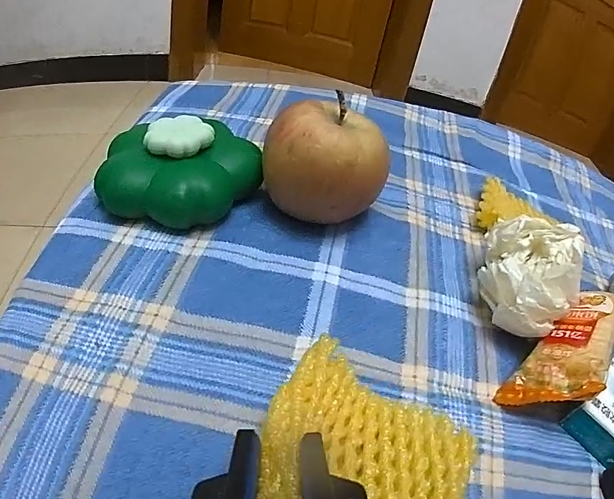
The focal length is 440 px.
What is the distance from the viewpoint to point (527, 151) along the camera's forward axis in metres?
0.371

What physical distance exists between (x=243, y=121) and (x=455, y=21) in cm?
158.7

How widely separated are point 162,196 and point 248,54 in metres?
2.043

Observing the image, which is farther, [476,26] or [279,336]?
[476,26]

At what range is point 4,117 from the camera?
142.1 cm

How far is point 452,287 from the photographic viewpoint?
223mm

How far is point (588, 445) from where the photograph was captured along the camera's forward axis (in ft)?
0.524

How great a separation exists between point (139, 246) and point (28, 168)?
129.7cm

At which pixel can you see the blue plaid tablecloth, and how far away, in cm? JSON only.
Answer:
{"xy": [163, 317], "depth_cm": 17.7}

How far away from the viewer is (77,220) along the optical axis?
21.5 centimetres

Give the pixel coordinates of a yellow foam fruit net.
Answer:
(382,459)

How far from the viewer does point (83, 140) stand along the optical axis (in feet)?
4.339

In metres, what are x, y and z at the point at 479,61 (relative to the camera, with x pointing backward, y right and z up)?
(-1.624, 0.717, 0.818)

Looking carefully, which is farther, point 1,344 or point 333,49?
point 333,49

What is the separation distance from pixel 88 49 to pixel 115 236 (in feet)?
5.938

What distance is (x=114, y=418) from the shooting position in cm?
13.9

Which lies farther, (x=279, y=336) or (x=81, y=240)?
(x=81, y=240)

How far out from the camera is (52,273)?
18.5 centimetres

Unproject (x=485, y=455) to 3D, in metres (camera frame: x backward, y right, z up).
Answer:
(-0.153, 0.075, -0.081)
